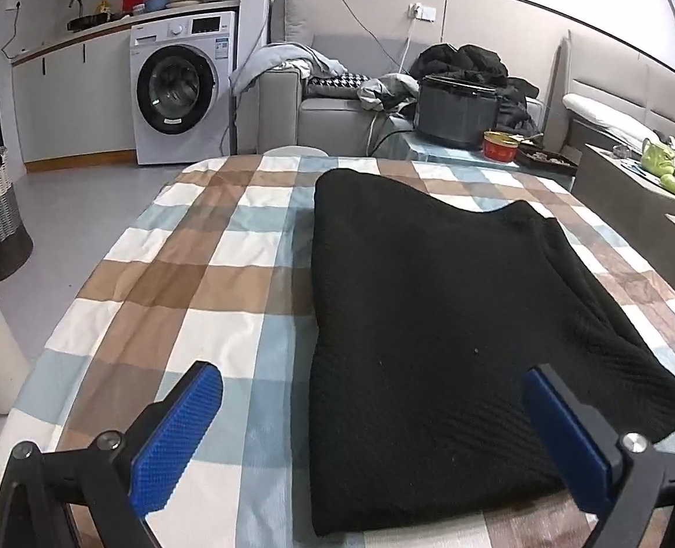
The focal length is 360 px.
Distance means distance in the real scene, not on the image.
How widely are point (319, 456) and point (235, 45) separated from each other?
7.539 feet

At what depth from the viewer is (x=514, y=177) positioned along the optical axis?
0.692 m

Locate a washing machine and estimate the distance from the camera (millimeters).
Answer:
(178, 89), 1882 millimeters

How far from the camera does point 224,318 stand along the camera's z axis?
0.311 m

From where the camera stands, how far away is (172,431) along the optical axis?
0.080 metres

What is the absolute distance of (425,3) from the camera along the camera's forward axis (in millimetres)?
1929

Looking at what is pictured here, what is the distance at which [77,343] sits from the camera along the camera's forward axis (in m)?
0.264

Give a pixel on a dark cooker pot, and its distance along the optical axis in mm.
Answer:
(457, 115), 1186 mm

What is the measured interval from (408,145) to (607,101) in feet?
8.424

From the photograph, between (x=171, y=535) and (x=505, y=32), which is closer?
(x=171, y=535)

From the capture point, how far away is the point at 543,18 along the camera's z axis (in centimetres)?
194.0

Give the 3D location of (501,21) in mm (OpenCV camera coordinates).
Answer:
(1177, -1885, 1989)

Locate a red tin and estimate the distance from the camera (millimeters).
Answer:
[501,147], 1139 millimeters

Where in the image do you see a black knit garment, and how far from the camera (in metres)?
(440, 316), 0.283 metres

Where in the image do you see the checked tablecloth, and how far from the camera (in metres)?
(195, 281), 0.351 metres

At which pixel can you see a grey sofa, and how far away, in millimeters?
(335, 106), 1807 millimeters

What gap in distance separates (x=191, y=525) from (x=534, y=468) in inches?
8.19

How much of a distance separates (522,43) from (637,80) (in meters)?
1.379

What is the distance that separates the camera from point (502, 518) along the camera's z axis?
169 mm

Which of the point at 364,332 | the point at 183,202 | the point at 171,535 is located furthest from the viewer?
the point at 183,202

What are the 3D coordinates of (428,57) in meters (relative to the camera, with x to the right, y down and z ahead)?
(0.564, -1.411, 1.993)

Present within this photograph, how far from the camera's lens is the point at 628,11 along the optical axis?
174.0 cm

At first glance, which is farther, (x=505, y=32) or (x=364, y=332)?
(x=505, y=32)
